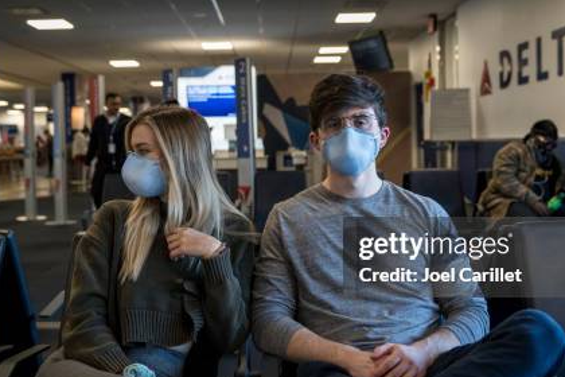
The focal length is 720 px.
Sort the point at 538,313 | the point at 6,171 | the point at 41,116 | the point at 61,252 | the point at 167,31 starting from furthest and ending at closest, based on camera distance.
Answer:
the point at 41,116
the point at 6,171
the point at 167,31
the point at 61,252
the point at 538,313

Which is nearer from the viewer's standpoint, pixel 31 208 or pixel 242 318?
pixel 242 318

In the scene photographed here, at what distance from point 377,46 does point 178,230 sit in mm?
10925

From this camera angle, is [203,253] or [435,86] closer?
[203,253]

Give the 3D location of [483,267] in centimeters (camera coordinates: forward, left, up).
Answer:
(194, -54, -21)

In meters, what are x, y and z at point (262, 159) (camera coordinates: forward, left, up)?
(8.05, 0.22, 0.32)

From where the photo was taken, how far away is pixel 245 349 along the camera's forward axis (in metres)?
1.86

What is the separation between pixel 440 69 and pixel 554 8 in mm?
4946

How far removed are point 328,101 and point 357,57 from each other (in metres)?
10.7

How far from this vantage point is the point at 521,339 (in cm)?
152

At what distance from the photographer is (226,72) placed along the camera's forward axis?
7285 mm

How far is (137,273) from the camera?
1867mm

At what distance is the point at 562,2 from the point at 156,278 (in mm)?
6102

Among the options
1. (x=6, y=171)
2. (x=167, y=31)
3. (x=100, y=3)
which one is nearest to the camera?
(x=100, y=3)

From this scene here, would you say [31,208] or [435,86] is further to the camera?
[435,86]

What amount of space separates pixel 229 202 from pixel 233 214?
5cm

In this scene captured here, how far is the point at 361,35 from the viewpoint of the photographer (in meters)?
13.1

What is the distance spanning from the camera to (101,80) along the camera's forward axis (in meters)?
10.5

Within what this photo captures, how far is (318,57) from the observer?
16.2m

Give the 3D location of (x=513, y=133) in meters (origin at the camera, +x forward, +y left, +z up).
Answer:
(8.40, -2.68, 0.64)

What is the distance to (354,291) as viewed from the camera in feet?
6.00

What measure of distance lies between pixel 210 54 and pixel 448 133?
21.7 ft

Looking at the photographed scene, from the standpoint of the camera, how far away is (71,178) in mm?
20578
